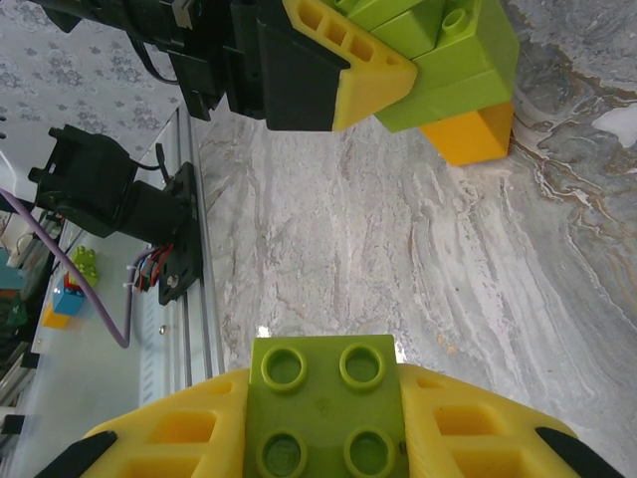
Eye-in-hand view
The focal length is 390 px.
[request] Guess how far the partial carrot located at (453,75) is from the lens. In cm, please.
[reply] Roughly 15.9 centimetres
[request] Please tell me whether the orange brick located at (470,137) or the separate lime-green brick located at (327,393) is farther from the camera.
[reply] The orange brick
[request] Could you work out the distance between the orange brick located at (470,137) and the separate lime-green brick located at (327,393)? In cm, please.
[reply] Roughly 15.8 centimetres
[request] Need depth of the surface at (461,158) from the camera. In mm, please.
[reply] Roughly 210 millimetres
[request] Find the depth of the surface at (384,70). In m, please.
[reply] Roughly 0.150 metres
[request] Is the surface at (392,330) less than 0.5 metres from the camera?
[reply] Yes
